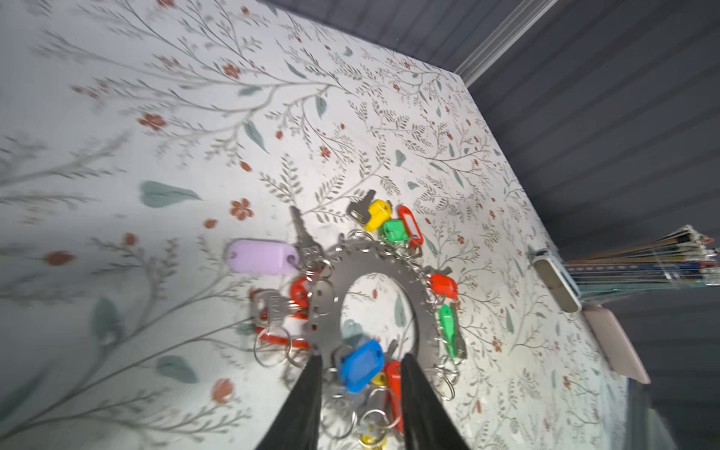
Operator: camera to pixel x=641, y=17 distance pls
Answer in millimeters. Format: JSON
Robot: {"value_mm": 444}
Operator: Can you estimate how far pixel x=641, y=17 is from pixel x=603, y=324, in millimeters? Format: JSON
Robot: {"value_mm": 517}
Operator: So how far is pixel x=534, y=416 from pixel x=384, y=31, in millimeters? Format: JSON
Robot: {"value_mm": 580}
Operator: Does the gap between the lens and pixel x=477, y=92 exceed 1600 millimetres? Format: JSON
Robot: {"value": false}
